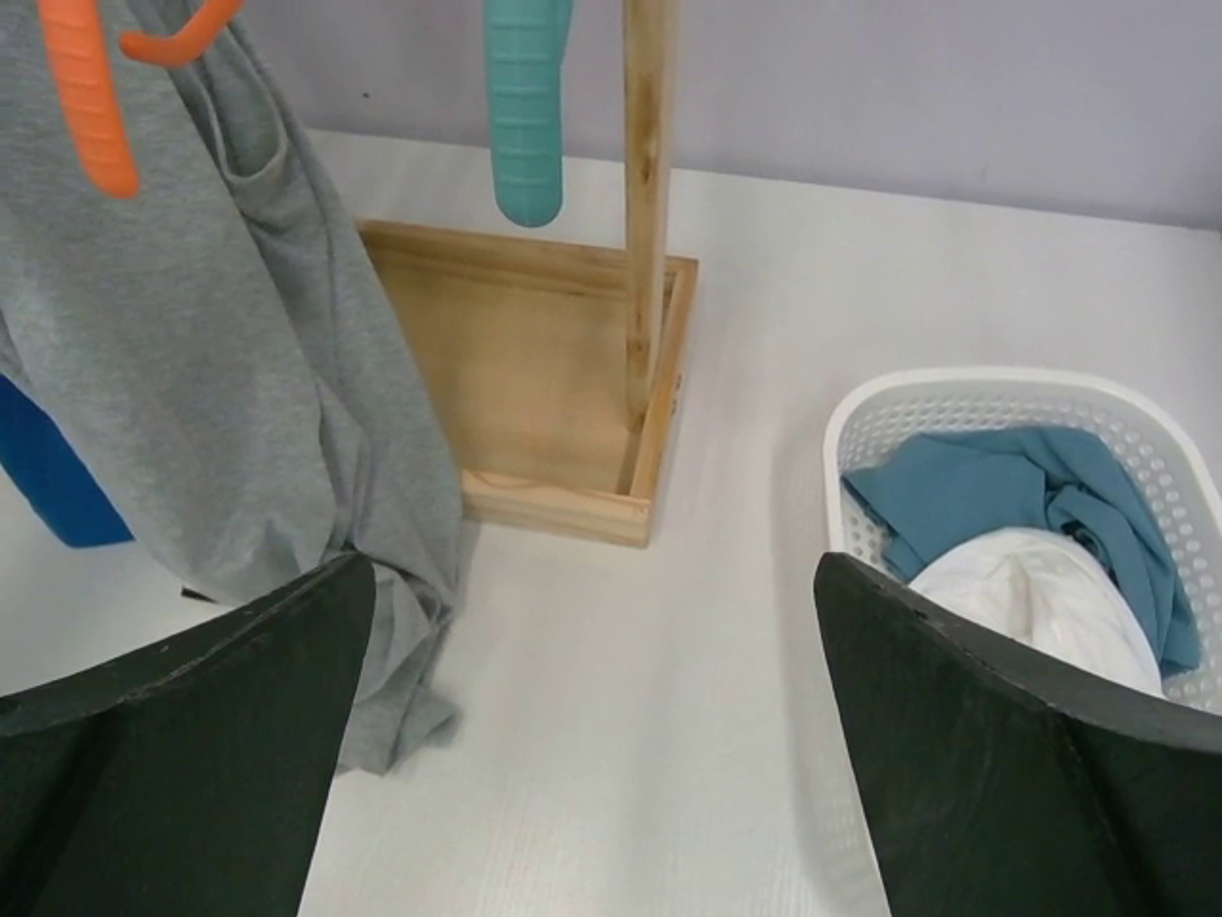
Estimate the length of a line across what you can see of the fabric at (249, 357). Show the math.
Physical size ≈ 20.4 cm
Opposite edges: (77, 449), (379, 288)
Size in the image = √((379 - 77)² + (449 - 288)²) = 342 px
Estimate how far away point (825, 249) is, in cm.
67.8
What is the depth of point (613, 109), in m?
0.702
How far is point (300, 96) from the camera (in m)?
0.758
